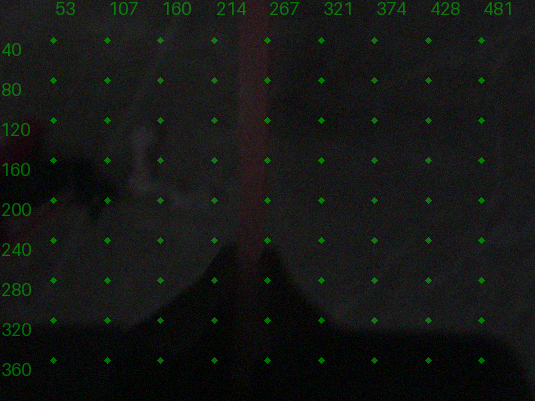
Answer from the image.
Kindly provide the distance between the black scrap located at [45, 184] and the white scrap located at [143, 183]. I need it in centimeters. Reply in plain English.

The distance is about 6.5 centimeters.

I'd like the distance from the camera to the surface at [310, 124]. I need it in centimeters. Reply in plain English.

The camera is 30.4 centimeters from the surface at [310, 124].

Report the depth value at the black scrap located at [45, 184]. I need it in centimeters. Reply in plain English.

Maybe 28.4 centimeters.

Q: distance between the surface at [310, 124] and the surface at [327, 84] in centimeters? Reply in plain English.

3.1 centimeters

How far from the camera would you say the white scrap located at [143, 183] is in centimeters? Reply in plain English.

Close to 30.8 centimeters.

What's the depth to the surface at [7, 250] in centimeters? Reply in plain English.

30.7 centimeters or so.

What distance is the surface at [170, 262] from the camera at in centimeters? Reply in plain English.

It's about 32.7 centimeters away.

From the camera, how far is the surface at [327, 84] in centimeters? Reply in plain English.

The surface at [327, 84] sits about 29.7 centimeters away.

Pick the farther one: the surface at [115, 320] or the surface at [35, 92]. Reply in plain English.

The surface at [115, 320] is the more distant one.

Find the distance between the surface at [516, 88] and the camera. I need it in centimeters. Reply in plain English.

Maybe 30.5 centimeters.

